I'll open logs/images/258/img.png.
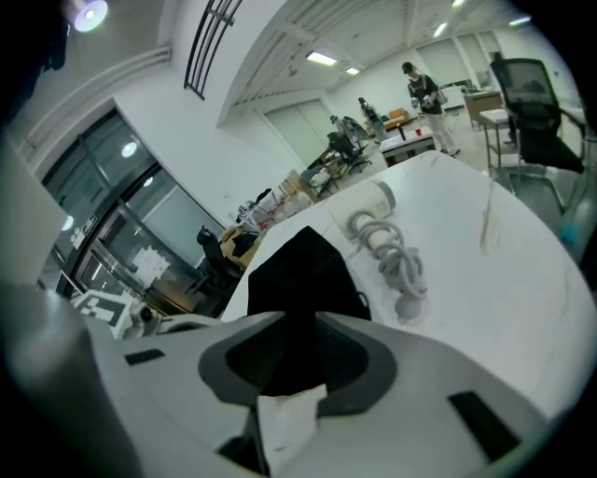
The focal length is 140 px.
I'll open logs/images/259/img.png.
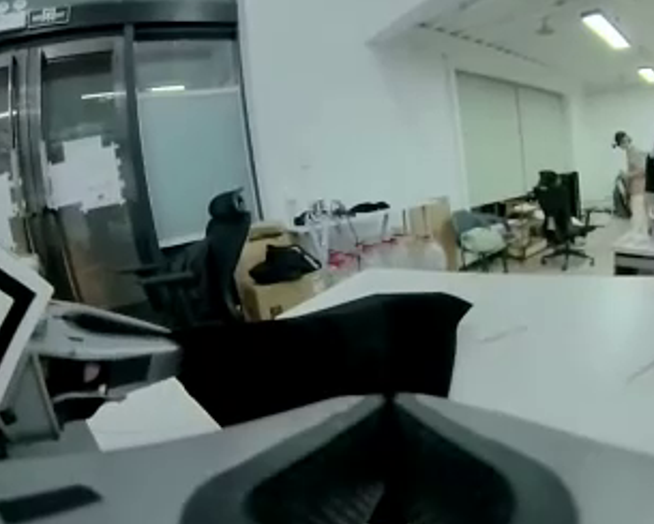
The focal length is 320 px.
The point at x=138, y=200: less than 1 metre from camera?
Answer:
no
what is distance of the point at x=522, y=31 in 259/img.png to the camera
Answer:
Depth: 2.79 metres.
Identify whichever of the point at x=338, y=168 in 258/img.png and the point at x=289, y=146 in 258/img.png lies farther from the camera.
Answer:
The point at x=338, y=168 in 258/img.png, I'd say.
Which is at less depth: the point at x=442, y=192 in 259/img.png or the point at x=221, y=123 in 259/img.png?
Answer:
The point at x=221, y=123 in 259/img.png, it seems.
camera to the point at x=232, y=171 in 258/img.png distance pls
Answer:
2.23 metres or so.
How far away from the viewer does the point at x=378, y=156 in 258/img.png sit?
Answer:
Roughly 3.08 metres.
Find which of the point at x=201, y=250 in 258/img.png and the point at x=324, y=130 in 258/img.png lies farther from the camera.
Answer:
Looks like the point at x=324, y=130 in 258/img.png.
